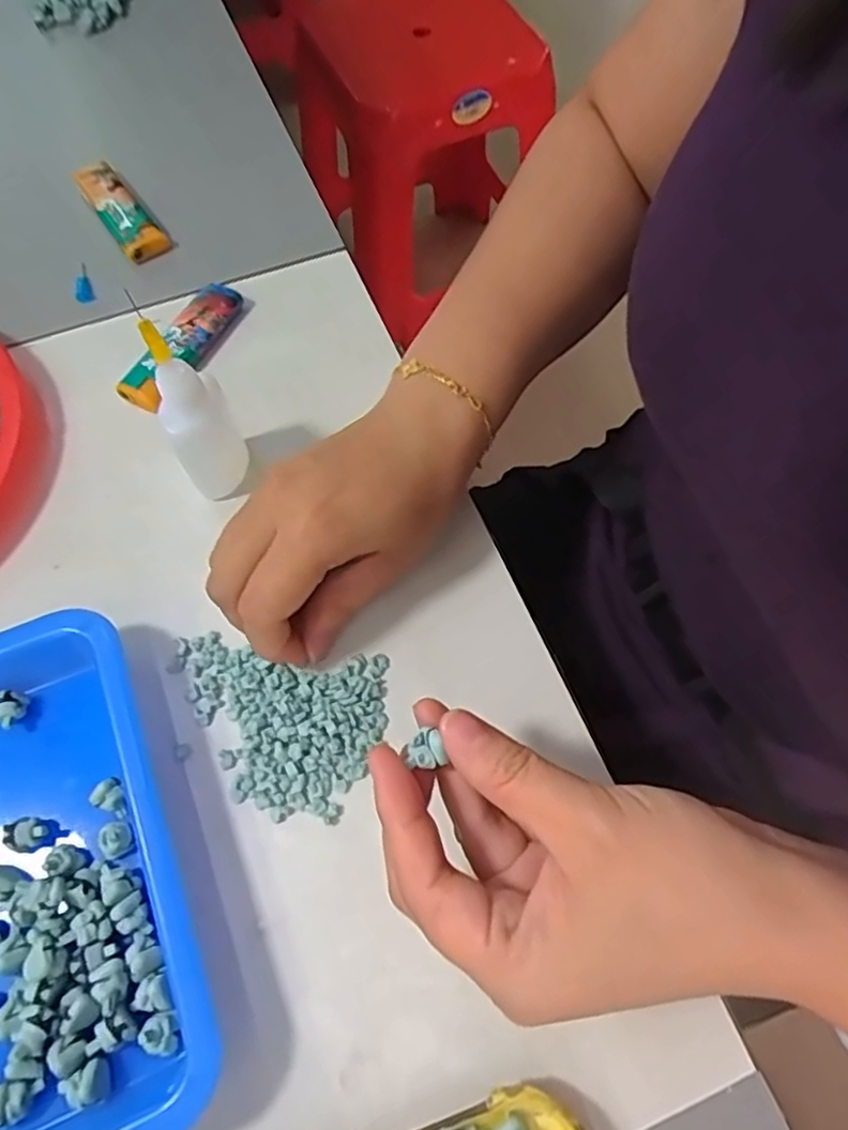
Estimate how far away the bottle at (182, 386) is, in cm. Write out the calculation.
Opposite edges: (207, 287), (217, 501)
True size ≈ 8.4 cm
Apparent size = √((217 − 207)² + (501 − 287)²) = 214 px
Focal length ≈ 670 px
Depth = focal length × true size / apparent size = 670 × 8.4 / 214 = 26.3 cm
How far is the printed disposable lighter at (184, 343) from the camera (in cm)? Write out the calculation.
Opposite edges: (235, 289), (133, 405)
True size ≈ 7.7 cm
Apparent size = √((235 − 133)² + (405 − 289)²) = 154 px
Depth = focal length × true size / apparent size = 670 × 7.7 / 154 = 33.5 cm
